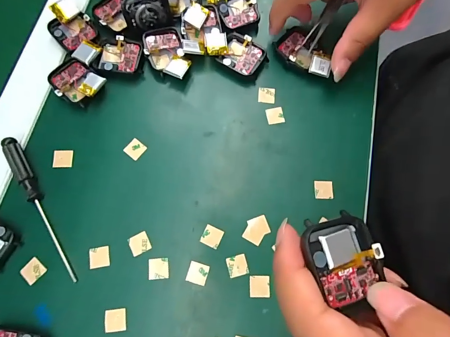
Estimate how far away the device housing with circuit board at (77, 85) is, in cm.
27.4
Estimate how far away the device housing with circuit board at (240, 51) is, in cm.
28.9
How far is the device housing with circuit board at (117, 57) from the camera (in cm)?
28.6
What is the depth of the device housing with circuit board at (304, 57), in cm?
28.8
